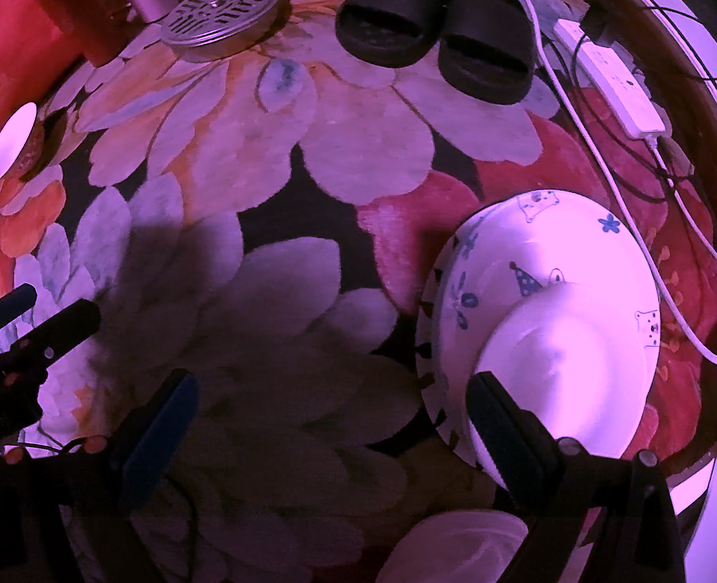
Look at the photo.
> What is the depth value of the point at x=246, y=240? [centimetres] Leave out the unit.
23.4
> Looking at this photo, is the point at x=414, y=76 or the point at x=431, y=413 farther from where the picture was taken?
point at x=414, y=76
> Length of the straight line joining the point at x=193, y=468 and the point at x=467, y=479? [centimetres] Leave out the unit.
21.1
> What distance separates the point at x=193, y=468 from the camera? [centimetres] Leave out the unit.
20.9
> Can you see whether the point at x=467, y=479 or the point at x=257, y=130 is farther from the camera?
point at x=257, y=130
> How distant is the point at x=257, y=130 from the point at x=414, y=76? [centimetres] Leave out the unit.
15.3
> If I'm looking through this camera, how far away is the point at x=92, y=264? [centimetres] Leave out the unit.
22.9
